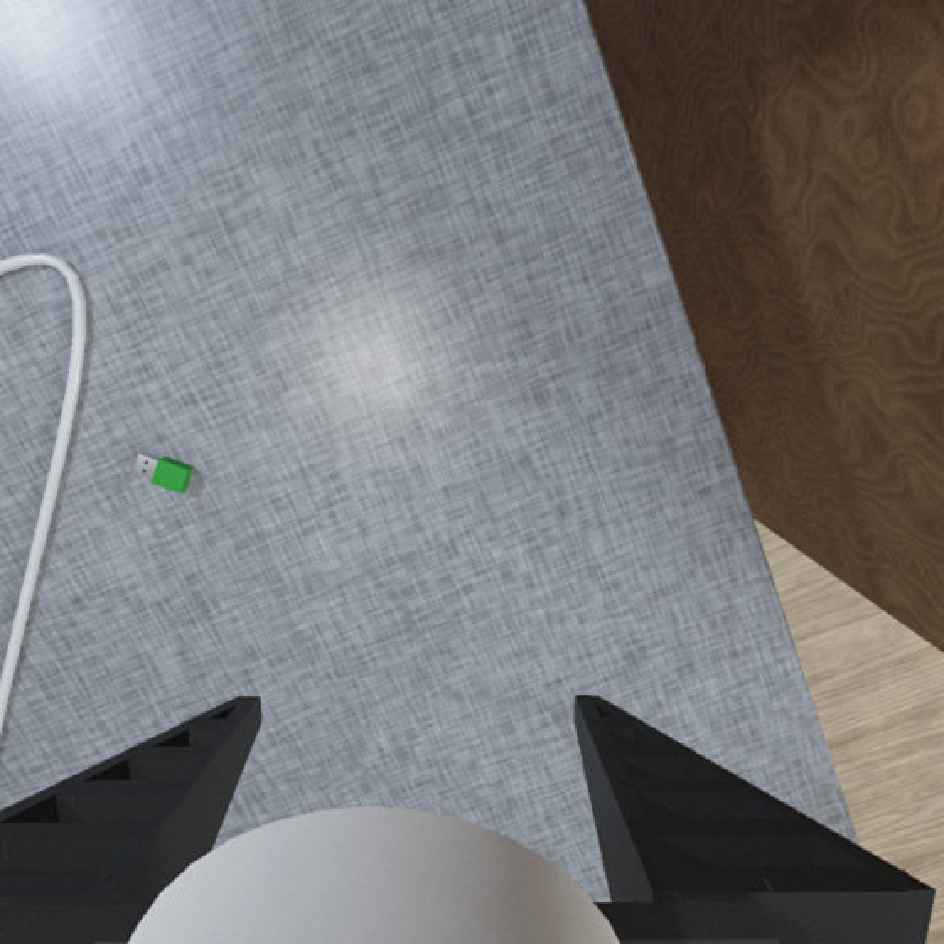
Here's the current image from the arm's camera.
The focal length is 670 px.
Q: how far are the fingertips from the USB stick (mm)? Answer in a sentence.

The gap from the gripper tips to the USB stick is around 292 mm.

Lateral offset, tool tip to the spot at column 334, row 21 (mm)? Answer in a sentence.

Laterally, the spot at column 334, row 21 lies away from the gripper tips by 55 mm to the left.

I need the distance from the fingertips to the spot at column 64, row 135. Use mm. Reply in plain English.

Distance from the fingertips to the spot at column 64, row 135: 362 mm.

